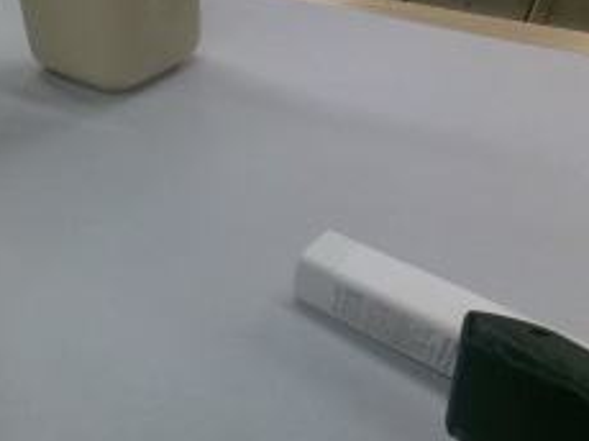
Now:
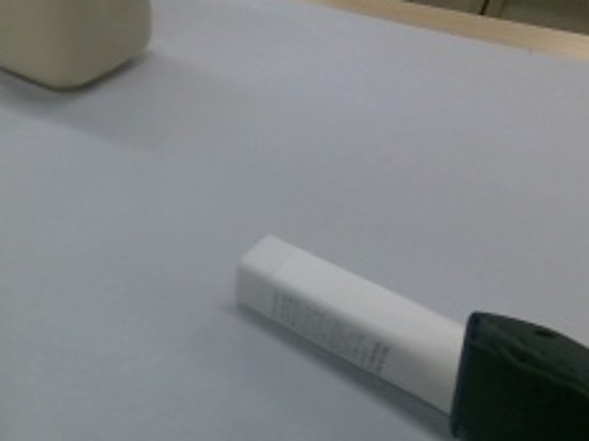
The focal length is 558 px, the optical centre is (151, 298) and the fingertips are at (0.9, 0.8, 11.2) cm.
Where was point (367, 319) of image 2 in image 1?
[433, 313]
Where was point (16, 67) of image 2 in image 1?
[66, 70]
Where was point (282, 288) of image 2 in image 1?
[345, 282]
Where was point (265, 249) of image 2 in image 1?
[325, 244]
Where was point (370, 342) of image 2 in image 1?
[438, 337]
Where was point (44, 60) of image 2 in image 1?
[94, 62]
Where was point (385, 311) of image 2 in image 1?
[454, 305]
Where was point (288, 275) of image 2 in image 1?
[349, 269]
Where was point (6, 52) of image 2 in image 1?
[56, 54]
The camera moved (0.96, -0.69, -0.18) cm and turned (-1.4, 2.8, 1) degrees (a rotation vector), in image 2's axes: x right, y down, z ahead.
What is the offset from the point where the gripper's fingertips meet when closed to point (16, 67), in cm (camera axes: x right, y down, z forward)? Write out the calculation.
Match in image 1: (66, 70)
Lens distortion: small
With the camera's turn undone = (66, 70) rotated by (1.4, -2.8, -1) degrees = (33, 54)
Parallax in x = 33 - 16 = 17 px
Pixels from centre = 33 - 151 = -118 px
Depth = (focal length × move right - pixels from centre × move ahead) / parallax = (558 × 0.96 - (-118) × (-0.18)) / 17 = (535.68 - 21.24) / 17 = 514.44 / 17 = 30.3 cm
Right of the camera = (x - centre x) × depth / focal length = (16 - 151) × 30.3 / 558 = -7.3 cm
Down from the camera = (y - centre y) × depth / focal length = (67 - 298) × 30.3 / 558 = -12.5 cm
From the fingertips = (right, down, depth) - fingertips = (-7.3, -12.5, 30.3) - (0.9, 0.8, 11.2) = (-8.2, -13.3, 19.1) cm
Is that point where the fingertips would close? no
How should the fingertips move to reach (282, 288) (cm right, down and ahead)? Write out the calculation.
Match in image 1: (345, 282)
Lens distortion: small
With the camera's turn undone = (345, 282) rotated by (1.4, -2.8, -1) degrees = (315, 266)
Parallax in x = 315 - 282 = 33 px
Pixels from centre = 315 - 151 = 164 px
Depth = (focal length × move right - pixels from centre × move ahead) / parallax = (558 × 0.96 - 164 × (-0.18)) / 33 = (535.68 - (-29.52)) / 33 = 565.2 / 33 = 17.1 cm
Right of the camera = (x - centre x) × depth / focal length = (282 - 151) × 17.1 / 558 = 4.0 cm
Down from the camera = (y - centre y) × depth / focal length = (288 - 298) × 17.1 / 558 = -0.3 cm
From the fingertips = (right, down, depth) - fingertips = (4.0, -0.3, 17.1) - (0.9, 0.8, 11.2) = (3.1, -1.1, 5.9) cm
Is that point where the fingertips would close? no
